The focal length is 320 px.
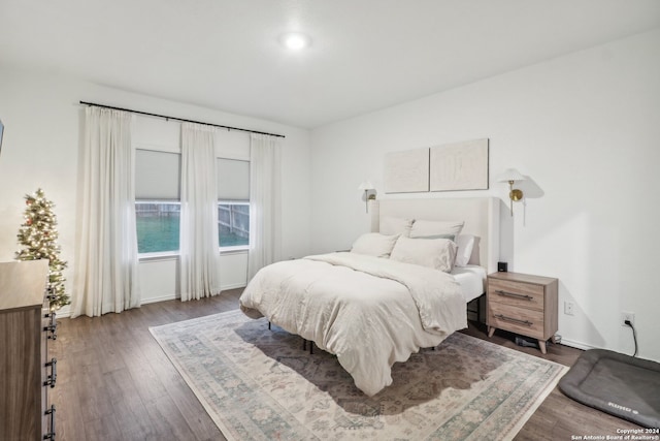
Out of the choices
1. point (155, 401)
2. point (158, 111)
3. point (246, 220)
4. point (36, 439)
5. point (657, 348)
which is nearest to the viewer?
point (36, 439)

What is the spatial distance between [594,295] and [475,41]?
2517 mm

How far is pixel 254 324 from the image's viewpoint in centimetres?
356

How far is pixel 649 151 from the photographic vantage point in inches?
105

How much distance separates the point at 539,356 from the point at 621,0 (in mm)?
2796

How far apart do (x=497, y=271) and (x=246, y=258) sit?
3.66 metres

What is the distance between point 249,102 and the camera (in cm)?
455

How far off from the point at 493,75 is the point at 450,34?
1171mm

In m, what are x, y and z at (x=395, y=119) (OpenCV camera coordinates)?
(0.93, -1.43, 4.60)

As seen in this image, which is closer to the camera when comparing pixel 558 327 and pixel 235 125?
pixel 558 327

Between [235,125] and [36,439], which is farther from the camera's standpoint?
[235,125]

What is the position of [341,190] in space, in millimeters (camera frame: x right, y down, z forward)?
(200, -504, 5457)

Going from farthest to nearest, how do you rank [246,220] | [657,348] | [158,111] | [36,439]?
1. [246,220]
2. [158,111]
3. [657,348]
4. [36,439]

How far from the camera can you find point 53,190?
3.68 m

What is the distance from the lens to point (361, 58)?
316cm

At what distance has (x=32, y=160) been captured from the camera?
356 centimetres

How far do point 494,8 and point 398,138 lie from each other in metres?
2.25

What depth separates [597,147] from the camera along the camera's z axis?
2.92 meters

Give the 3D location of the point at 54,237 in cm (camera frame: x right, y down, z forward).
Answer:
(-289, 17, 340)

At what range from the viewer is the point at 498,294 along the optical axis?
315cm

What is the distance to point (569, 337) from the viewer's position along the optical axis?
10.1ft

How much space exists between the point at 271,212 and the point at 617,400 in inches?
182

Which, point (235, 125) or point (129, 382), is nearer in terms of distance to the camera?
point (129, 382)
